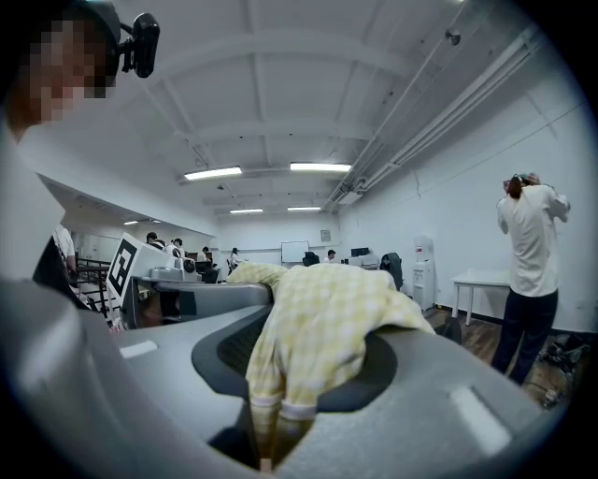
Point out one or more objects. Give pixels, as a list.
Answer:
- clothing (318, 338)

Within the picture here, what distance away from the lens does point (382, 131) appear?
2.188m

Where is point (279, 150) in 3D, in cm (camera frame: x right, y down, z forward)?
(-38.4, -195.6, 293.3)

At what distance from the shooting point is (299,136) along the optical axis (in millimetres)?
2561

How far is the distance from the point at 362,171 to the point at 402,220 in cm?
155.1

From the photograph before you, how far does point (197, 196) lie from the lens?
161.00 inches

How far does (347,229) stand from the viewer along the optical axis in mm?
5265

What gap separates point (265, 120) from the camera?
2120mm

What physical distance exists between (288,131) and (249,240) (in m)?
3.988

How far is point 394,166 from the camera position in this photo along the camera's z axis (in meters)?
2.178

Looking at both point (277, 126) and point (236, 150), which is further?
point (236, 150)

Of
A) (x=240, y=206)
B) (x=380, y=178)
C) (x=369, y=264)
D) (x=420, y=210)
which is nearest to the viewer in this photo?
(x=420, y=210)

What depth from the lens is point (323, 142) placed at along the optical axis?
2.750 meters

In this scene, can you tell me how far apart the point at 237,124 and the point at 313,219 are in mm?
4076

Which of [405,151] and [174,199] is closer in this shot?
[405,151]

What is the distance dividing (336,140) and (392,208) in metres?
1.981

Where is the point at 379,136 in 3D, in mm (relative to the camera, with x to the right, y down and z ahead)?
(1730, -2062, 2313)

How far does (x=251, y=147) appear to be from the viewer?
275.6 centimetres
